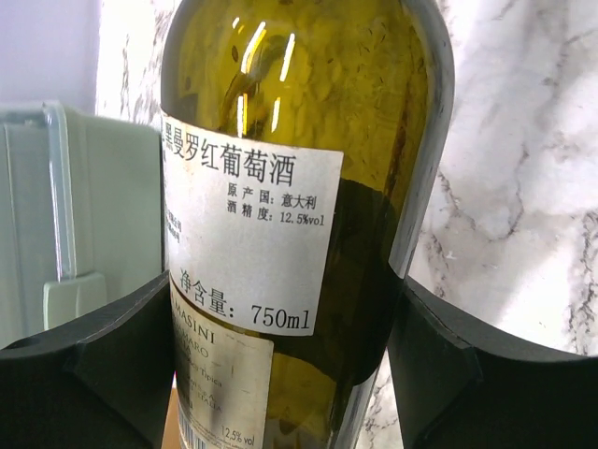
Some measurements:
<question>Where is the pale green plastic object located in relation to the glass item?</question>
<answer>The pale green plastic object is to the left of the glass item.</answer>
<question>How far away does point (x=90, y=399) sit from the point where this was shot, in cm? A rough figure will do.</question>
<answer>7 centimetres</answer>
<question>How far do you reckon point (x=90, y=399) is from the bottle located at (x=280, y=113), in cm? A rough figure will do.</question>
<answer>7 centimetres</answer>
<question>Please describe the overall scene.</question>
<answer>A green-tinted glass wine bottle with white and cream labels is held between two black gripper fingers. Behind it is a light marbled surface, and a pale green plastic object is visible at the left. The bottle appears to hold some liquid, and bright reflections are visible on its glass.</answer>
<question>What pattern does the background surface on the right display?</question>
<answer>A marble pattern with grey veins</answer>
